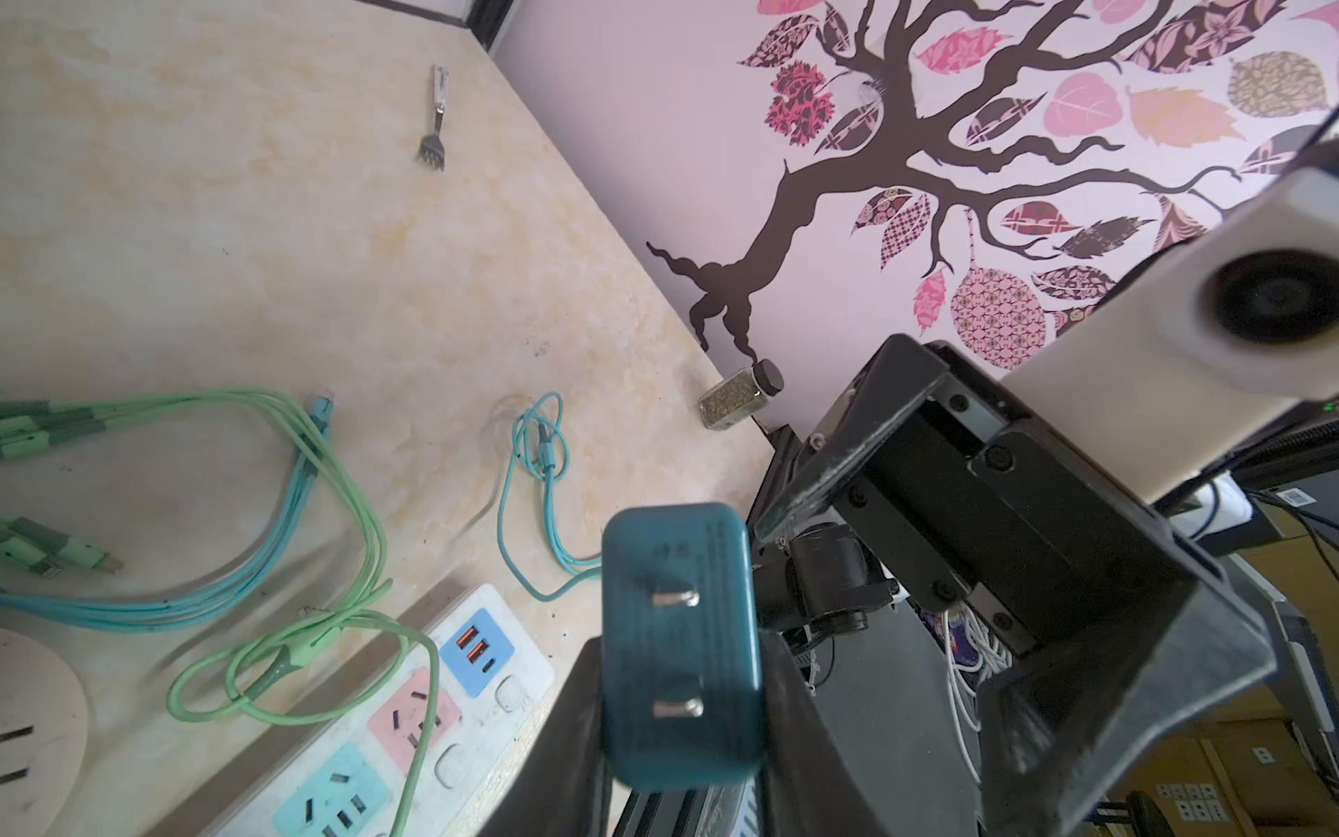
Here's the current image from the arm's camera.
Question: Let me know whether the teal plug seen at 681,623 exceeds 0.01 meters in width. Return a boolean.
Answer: True

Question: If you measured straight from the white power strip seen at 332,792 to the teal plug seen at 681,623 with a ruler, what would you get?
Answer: Measured point to point, the white power strip seen at 332,792 and the teal plug seen at 681,623 are 0.247 meters apart.

